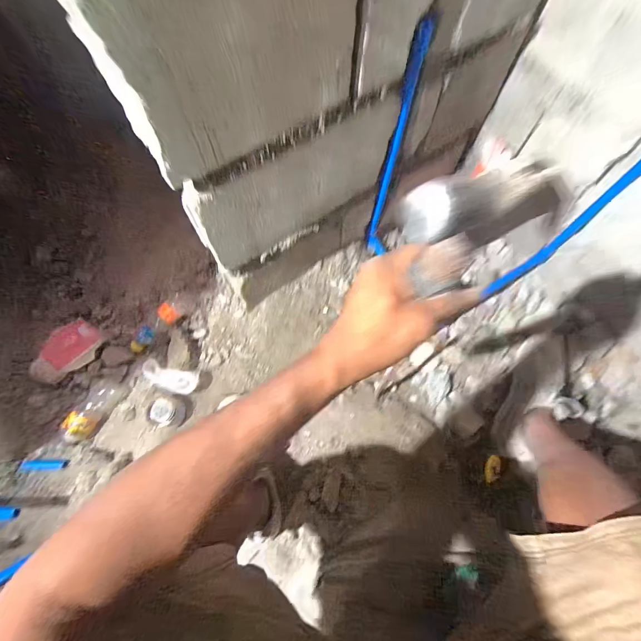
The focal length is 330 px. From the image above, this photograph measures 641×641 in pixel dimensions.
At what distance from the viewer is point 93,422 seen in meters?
0.774

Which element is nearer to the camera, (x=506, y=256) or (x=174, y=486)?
(x=174, y=486)

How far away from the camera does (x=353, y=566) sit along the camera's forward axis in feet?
2.127

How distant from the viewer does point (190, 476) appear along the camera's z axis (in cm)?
21.7

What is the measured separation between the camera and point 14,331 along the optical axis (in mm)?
820

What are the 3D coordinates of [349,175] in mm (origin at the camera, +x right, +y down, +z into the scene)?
(55, -271, 620)

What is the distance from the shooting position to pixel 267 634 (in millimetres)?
361

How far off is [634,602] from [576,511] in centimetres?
16.7

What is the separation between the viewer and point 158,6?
0.273 m

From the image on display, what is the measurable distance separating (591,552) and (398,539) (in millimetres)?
368

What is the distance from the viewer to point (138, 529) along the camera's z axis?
0.675ft

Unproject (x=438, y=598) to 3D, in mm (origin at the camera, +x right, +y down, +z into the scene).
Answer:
(218, 515, 613)

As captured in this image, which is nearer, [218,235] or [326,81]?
[326,81]

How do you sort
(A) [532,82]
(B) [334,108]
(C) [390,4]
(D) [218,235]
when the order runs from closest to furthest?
(C) [390,4] → (B) [334,108] → (D) [218,235] → (A) [532,82]

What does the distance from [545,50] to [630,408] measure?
83.0 cm

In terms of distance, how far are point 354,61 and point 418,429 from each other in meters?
0.672

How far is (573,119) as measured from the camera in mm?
628

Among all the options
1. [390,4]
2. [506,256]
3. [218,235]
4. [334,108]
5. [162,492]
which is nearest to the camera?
[162,492]

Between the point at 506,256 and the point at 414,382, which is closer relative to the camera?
the point at 414,382

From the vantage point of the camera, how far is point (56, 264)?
87.2 centimetres

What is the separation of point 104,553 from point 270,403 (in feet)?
0.423

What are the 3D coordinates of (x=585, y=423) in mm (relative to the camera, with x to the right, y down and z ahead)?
(631, 244, 789)

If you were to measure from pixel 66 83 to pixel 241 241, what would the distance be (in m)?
0.678
